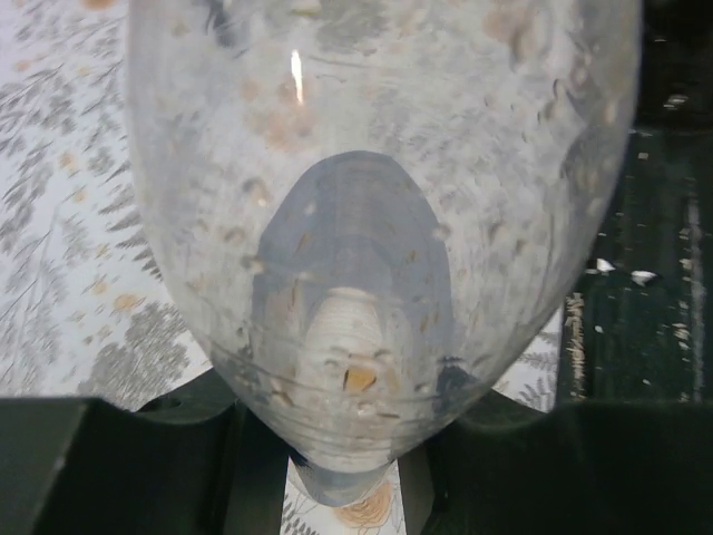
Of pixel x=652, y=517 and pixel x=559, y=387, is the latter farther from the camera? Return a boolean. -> true
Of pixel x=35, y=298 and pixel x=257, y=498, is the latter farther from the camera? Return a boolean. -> false
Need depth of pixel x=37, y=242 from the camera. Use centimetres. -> The camera is 36.2 centimeters from pixel x=37, y=242.
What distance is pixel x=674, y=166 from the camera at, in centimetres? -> Looks like 33.3 centimeters.
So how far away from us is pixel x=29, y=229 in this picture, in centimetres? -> It's roughly 36.6 centimeters from the lens.
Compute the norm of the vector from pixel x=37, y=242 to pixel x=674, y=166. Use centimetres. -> Looks like 51.6 centimeters.
